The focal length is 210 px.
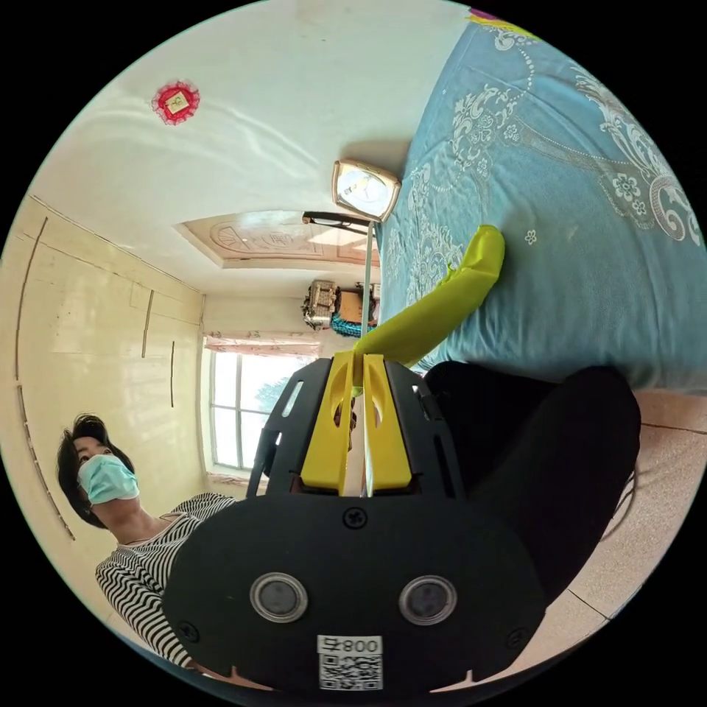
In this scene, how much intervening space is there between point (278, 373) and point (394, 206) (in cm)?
375.2

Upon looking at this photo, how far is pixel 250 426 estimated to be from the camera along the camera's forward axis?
4.15 m

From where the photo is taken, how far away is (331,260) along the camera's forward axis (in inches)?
103.33

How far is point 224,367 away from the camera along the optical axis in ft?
13.44

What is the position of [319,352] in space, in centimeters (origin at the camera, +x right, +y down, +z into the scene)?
(-68.2, -12.1, 386.1)

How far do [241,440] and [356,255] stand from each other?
176.70 inches

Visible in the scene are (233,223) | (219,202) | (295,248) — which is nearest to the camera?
(219,202)

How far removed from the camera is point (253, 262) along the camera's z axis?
2.57 meters

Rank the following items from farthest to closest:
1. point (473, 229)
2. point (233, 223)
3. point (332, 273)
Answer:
1. point (332, 273)
2. point (233, 223)
3. point (473, 229)

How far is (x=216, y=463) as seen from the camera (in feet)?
13.34

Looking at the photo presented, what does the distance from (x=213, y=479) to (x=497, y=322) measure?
5611 millimetres

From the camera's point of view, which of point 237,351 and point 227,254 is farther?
point 237,351

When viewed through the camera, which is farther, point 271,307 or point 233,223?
point 271,307

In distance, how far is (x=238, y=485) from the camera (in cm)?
364.3

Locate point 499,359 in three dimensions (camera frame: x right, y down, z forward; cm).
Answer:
(26.8, 0.2, 33.1)

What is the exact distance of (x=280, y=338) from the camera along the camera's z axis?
3.74 m

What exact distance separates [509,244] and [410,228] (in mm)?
703

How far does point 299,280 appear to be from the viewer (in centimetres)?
303.9

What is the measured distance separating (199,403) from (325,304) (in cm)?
363.3

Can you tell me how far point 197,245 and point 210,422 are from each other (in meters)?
3.95

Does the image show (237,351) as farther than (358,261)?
Yes

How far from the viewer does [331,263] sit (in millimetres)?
2679

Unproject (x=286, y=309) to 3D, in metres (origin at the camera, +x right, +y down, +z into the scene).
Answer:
(-1.353, -0.947, 3.798)
